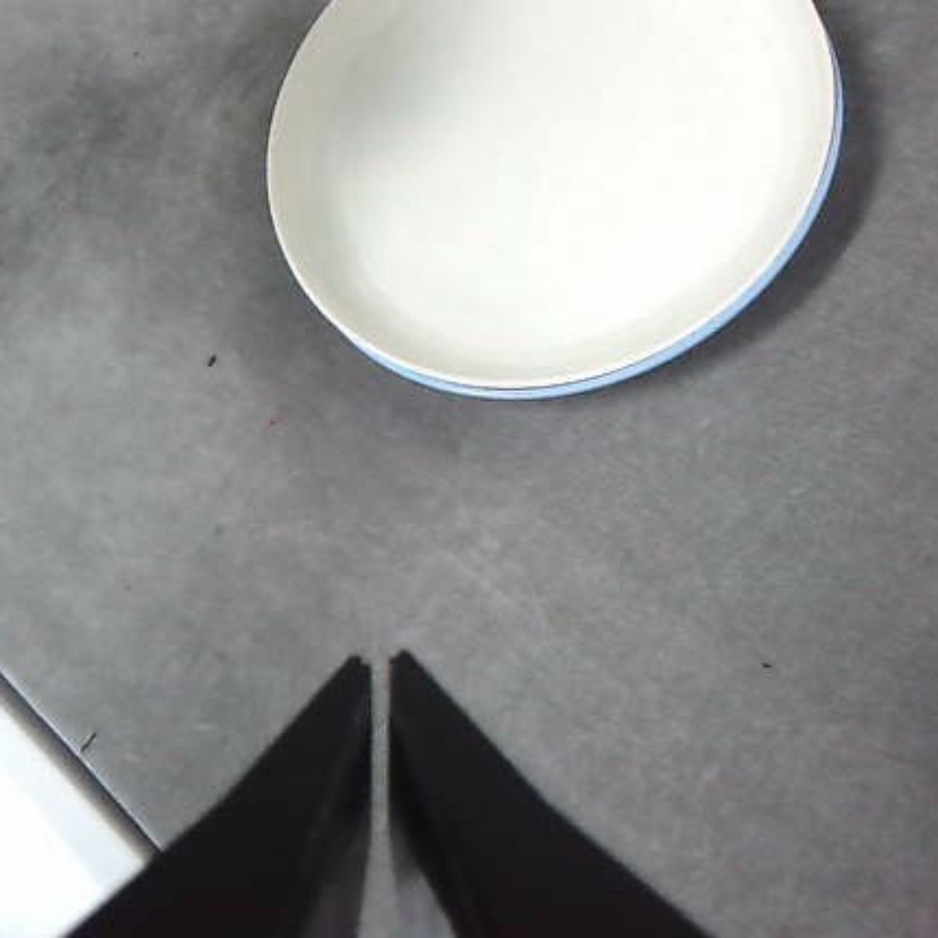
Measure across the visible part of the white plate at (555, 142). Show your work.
Physical size ≈ 20.4 cm
Edges: (269, 163), (834, 163)
Apparent size = 834 - 269 = 565 px
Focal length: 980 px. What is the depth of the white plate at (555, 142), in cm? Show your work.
Depth = focal length * physical size / apparent size = 980 * 20.4 / 565 = 35.4 cm
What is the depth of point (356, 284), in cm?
38.2
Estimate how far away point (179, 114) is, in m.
0.46
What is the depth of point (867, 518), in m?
0.30
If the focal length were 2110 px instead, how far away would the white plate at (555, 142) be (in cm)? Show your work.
Depth = focal length * physical size / apparent size = 2110 * 20.4 / 565 = 76.2 cm
